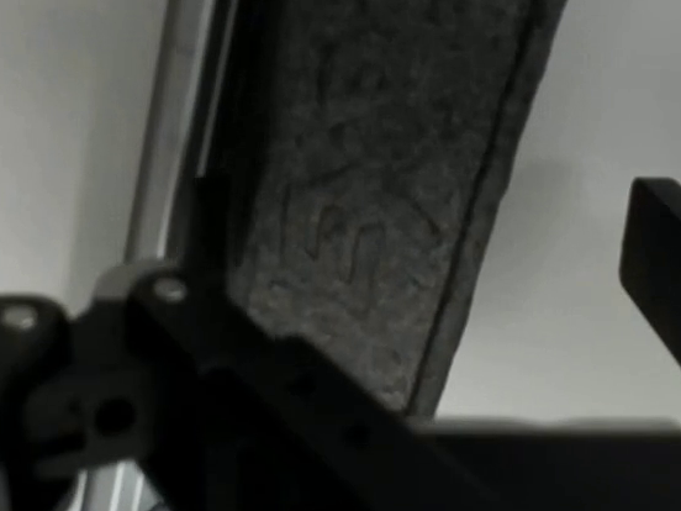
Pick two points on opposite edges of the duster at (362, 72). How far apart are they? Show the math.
Actual span ≈ 5.5 cm
Edges: (233, 31), (524, 125)
Span in pixels = √((524 - 233)² + (125 - 31)²) = 306 px
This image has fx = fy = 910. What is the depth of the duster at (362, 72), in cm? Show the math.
Depth = focal length · actual span / span in pixels = 910 · 5.5 / 306 = 16.4 cm
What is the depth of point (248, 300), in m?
0.173
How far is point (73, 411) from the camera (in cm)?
11.2
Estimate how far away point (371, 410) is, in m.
0.090
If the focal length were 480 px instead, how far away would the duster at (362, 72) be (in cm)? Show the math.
Depth = focal length · actual span / span in pixels = 480 · 5.5 / 306 = 8.6 cm
